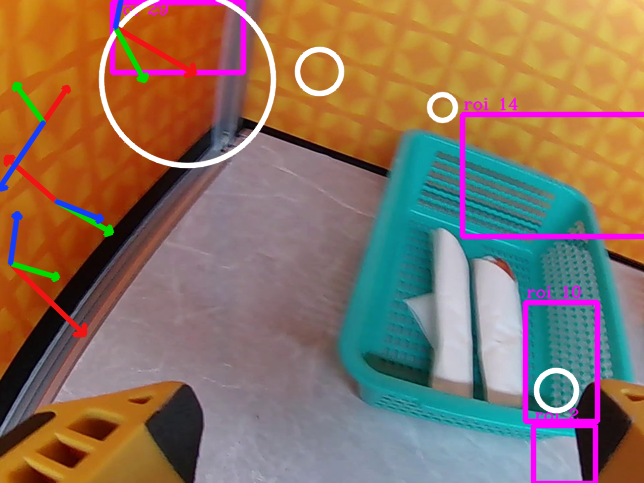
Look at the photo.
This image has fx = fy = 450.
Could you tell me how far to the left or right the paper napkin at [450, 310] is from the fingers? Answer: right 0.088 metres
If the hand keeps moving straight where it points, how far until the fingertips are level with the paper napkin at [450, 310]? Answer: 0.250 metres
